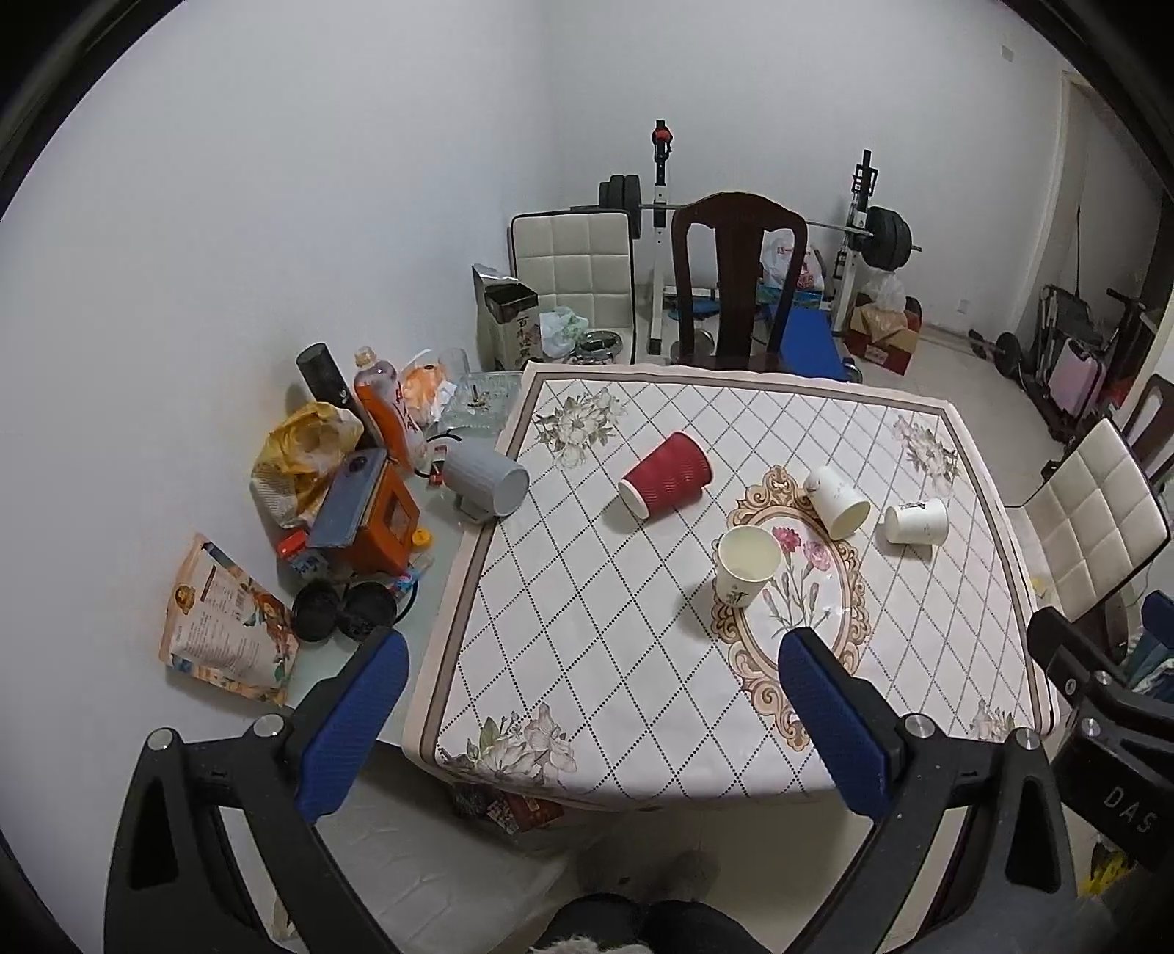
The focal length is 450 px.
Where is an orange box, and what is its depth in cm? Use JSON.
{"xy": [374, 529], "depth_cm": 52.4}
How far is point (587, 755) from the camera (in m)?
0.435
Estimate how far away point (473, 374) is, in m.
0.825
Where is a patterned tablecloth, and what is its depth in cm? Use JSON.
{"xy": [573, 630], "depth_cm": 53.3}
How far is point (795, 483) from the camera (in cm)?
64.1
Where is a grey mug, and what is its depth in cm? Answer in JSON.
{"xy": [485, 480], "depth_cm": 59.5}
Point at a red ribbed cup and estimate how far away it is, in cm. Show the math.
Pixel: (666, 475)
Opposite edges: (647, 456), (684, 505)
Size in the image = √((684 − 647)² + (505 − 456)²) = 61 px
Real size ≈ 8.6 cm
Distance = focal length × real size ÷ size in the image = 450 × 8.6 ÷ 61 = 63.4 cm
